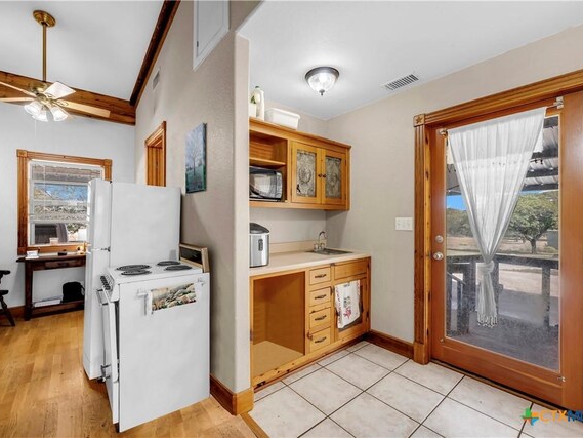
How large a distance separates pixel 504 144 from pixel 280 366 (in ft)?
8.04

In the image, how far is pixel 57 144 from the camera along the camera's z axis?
391 cm

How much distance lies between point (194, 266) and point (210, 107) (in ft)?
3.98

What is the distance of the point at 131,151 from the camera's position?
4.53 m

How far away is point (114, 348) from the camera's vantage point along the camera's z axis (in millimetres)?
1561

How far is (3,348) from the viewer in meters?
2.63

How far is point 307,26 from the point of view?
1.85 metres

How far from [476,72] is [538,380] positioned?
233 centimetres

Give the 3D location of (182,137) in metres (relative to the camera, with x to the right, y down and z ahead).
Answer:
(-1.02, -0.76, 2.56)

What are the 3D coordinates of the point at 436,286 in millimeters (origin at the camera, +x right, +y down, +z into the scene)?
(1305, 609, 2549)

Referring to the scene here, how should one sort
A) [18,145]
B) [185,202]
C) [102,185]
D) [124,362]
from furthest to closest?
[18,145], [185,202], [102,185], [124,362]

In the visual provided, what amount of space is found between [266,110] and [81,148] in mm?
3343

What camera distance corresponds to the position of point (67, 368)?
7.55ft

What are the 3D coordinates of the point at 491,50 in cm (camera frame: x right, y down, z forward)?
(148, -125, 212)

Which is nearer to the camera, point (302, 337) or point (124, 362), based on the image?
point (124, 362)

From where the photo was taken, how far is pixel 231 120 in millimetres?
1826

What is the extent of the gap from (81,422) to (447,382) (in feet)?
8.57

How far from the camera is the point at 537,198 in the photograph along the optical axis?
2.07 meters

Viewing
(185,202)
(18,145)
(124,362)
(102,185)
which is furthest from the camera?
(18,145)

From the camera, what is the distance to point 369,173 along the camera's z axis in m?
3.00

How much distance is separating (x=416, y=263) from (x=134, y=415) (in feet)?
7.94

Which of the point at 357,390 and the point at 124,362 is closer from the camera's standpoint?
the point at 124,362
